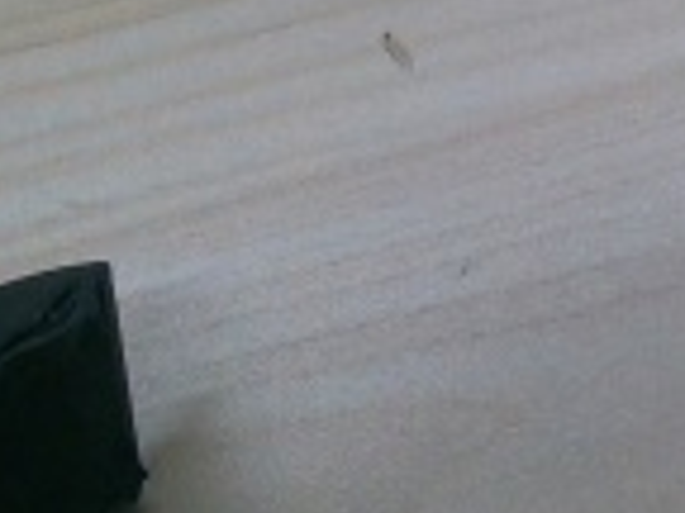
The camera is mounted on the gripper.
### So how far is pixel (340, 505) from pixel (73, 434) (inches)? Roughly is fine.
1in

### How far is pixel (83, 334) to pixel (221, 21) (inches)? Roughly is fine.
2in

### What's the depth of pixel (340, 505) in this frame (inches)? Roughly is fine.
4in

